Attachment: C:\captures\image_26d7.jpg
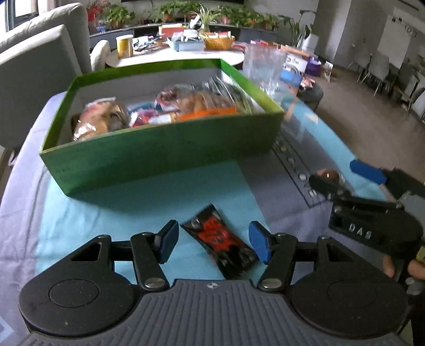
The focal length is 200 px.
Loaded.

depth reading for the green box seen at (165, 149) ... 20.4 cm
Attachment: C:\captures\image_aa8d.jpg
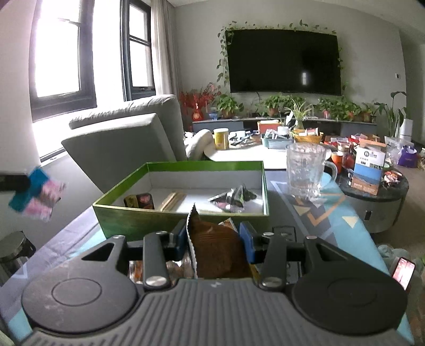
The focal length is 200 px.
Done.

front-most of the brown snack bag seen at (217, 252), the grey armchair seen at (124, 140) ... the brown snack bag
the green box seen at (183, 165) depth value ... 45.4 cm
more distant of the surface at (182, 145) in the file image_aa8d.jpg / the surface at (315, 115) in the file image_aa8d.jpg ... the surface at (315, 115) in the file image_aa8d.jpg
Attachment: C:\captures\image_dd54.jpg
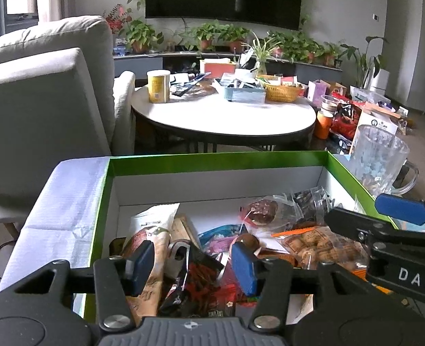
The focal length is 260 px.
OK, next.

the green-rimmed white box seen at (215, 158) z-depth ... 29.6 cm
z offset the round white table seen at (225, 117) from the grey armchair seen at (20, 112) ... 43.1 cm
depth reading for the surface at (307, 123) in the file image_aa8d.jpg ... 234.0 cm
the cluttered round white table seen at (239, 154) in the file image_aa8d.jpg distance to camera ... 104.8 cm
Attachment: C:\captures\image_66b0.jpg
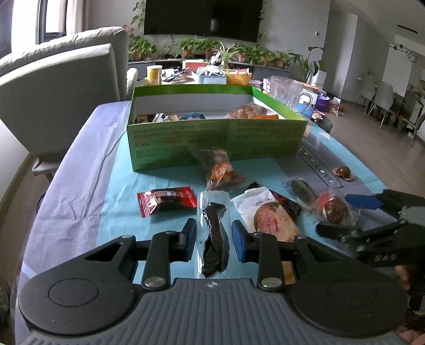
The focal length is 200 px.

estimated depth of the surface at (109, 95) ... 60.7 cm
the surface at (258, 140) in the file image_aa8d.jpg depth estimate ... 124.6 cm
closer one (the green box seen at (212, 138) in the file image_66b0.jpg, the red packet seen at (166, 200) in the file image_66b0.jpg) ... the red packet
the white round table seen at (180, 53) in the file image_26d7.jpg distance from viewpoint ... 86.3 cm
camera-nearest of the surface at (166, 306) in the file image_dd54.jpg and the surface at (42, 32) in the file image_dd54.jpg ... the surface at (166, 306) in the file image_dd54.jpg
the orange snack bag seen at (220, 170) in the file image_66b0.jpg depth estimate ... 24.0 cm
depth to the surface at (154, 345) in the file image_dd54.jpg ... 4.9 cm
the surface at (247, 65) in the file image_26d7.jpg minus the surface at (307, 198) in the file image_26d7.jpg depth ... 12.1 cm
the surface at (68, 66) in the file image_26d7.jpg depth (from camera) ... 41.7 cm
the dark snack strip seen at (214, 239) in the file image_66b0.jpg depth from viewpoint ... 13.0 cm
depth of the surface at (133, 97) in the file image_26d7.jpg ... 33.9 cm
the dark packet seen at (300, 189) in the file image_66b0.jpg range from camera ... 25.4 cm
